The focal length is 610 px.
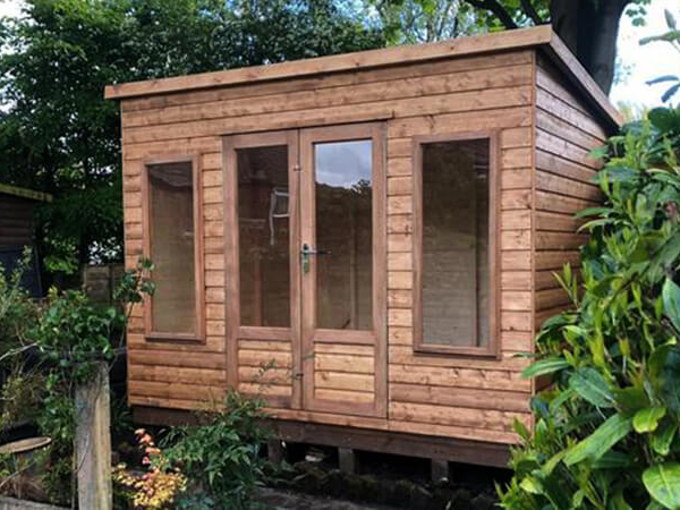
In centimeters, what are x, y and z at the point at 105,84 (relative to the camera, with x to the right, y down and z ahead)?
(-367, -267, 960)

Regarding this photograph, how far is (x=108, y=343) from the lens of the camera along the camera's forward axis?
269cm

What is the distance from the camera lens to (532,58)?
3.43 m

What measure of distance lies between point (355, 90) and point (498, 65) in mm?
906

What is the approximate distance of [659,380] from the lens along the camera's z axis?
1.08 meters

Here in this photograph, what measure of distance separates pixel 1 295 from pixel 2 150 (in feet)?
25.9

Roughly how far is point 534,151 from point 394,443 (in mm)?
1982

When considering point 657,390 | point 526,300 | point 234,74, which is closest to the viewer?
point 657,390

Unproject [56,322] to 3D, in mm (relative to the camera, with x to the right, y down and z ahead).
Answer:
(-1224, 291, 2642)

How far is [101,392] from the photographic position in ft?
8.95

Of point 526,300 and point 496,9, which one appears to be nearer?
point 526,300

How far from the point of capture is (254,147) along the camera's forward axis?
4257 millimetres

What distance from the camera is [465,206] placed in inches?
149

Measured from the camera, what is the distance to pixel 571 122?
13.5 feet

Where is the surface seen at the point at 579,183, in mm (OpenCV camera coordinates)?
(1655, -497, 4237)

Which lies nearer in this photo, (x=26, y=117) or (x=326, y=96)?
(x=326, y=96)

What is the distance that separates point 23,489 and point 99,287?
4.25 meters

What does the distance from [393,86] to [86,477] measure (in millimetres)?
2736

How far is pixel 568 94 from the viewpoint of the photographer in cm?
405

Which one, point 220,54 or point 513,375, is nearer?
point 513,375

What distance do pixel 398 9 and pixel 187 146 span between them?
9.42m

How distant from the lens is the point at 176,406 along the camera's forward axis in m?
4.57

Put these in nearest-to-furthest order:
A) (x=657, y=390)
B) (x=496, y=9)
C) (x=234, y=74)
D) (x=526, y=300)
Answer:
1. (x=657, y=390)
2. (x=526, y=300)
3. (x=234, y=74)
4. (x=496, y=9)
